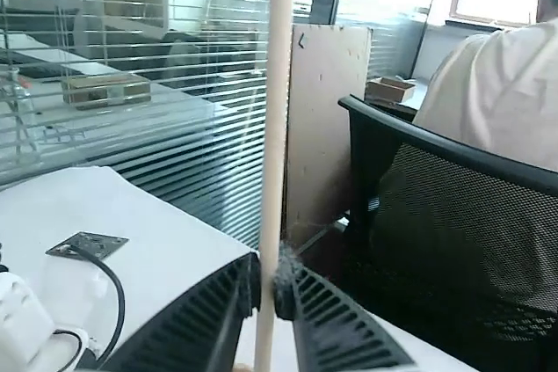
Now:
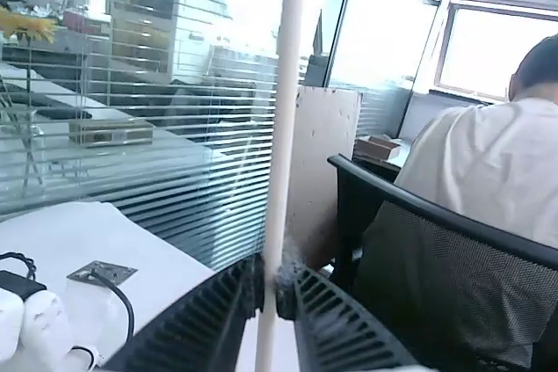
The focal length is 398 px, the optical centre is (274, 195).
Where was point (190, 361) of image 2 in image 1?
on the gripper
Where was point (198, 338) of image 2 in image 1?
on the gripper
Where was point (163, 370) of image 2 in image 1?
on the gripper
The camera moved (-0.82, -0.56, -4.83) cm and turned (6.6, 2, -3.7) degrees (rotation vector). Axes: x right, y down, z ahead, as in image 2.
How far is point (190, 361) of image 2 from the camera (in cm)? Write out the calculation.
Same point in image 1: it moves with the camera, so can't triangulate
Depth by eye ~ 8.6 cm
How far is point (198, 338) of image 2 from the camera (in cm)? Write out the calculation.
Same point in image 1: it moves with the camera, so can't triangulate
Depth by eye ~ 9.2 cm
